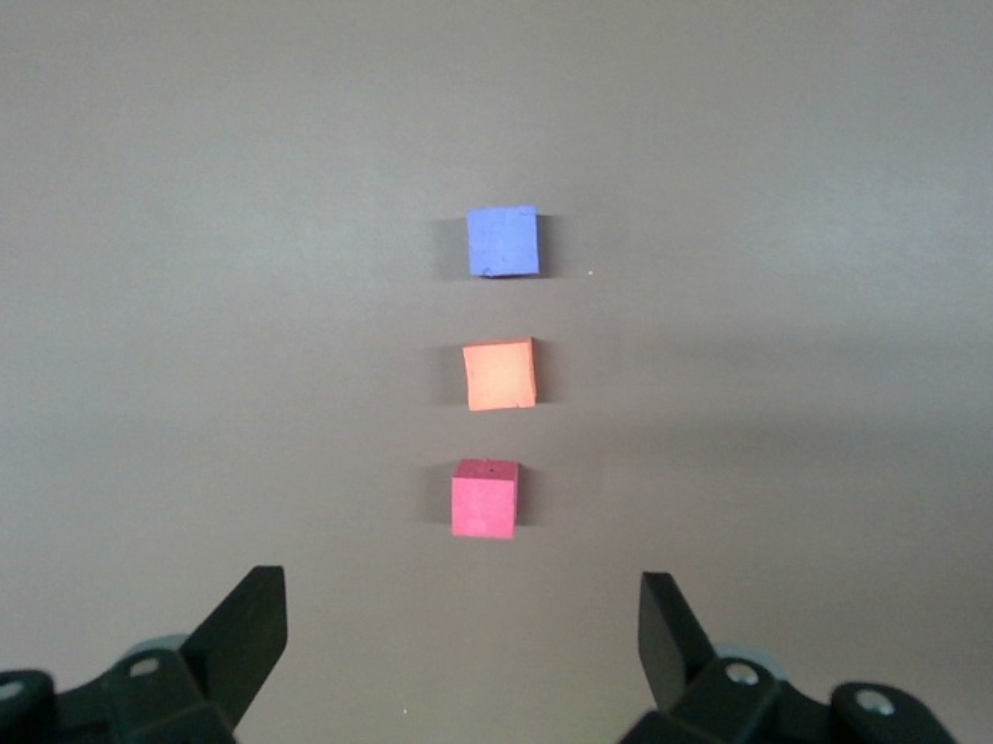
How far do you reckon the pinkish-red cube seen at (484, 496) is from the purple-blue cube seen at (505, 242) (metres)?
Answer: About 0.24 metres.
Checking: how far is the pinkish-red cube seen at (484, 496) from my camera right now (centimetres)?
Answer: About 57 centimetres.
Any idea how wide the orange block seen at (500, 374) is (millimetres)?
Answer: About 62 millimetres.
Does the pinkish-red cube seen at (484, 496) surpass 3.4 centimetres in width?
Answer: Yes.
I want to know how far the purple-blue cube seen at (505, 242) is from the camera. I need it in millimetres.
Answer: About 535 millimetres.
